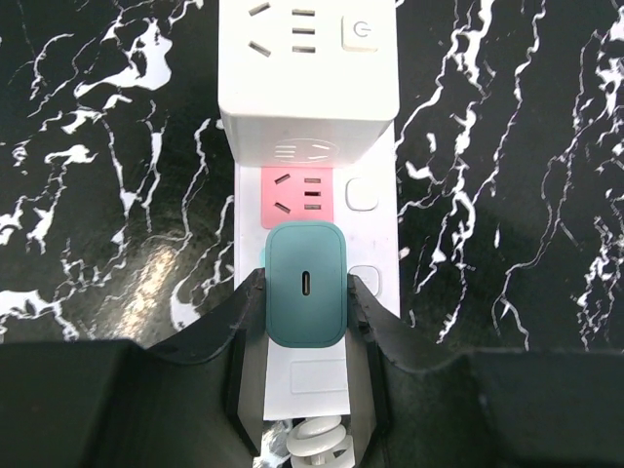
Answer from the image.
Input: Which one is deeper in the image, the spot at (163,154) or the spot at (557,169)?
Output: the spot at (557,169)
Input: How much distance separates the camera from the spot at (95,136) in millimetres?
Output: 195 millimetres
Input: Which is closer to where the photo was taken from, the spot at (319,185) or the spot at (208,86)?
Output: the spot at (319,185)
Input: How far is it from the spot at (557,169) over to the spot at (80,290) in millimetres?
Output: 281 millimetres
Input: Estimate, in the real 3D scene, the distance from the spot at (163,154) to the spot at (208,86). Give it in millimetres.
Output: 45 millimetres
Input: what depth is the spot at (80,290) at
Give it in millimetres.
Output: 187 millimetres
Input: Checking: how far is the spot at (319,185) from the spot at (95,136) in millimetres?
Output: 120 millimetres
